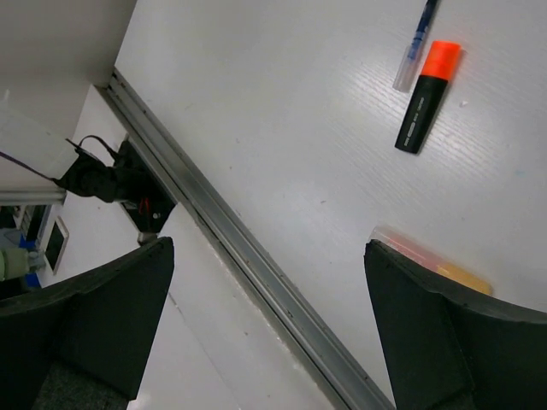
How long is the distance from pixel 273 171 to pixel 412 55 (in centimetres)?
20.9

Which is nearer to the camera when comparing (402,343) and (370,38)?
(402,343)

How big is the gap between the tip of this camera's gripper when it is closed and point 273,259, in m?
0.307

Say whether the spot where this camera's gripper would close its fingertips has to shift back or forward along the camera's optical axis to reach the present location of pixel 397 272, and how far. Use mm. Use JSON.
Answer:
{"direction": "back", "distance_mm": 43}

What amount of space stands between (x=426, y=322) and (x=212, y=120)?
479mm

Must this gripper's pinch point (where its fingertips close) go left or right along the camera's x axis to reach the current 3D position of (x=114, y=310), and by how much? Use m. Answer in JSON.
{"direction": "left", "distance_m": 0.043}

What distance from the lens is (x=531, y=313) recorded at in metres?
0.069

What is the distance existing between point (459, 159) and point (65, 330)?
0.332m

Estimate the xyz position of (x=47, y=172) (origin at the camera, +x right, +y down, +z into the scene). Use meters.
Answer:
(-0.329, -0.043, 0.467)

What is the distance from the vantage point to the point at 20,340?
63mm

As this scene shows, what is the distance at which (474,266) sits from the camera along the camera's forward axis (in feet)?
1.015

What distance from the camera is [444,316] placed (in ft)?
0.248

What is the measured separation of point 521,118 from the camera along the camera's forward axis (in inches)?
11.27

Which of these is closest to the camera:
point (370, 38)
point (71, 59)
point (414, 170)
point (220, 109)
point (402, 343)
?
point (402, 343)

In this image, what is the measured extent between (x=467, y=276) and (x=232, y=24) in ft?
1.462

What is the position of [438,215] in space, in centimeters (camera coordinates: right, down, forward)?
(15.4, 1.3, 32.8)

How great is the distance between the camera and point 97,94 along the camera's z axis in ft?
2.352

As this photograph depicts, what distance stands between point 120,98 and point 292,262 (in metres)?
0.525

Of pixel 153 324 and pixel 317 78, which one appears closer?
pixel 153 324

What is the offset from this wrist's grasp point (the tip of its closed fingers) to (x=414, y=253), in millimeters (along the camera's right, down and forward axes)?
(140, 31, 185)

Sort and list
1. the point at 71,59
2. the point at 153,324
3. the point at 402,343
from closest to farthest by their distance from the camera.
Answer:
the point at 402,343, the point at 153,324, the point at 71,59

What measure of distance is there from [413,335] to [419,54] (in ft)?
1.053

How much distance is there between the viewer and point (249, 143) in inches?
18.57

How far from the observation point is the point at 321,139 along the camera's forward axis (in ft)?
1.321

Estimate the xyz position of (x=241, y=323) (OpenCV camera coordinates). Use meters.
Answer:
(-0.057, 0.173, 0.480)

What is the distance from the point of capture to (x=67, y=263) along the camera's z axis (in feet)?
2.732

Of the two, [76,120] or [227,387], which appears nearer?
[227,387]
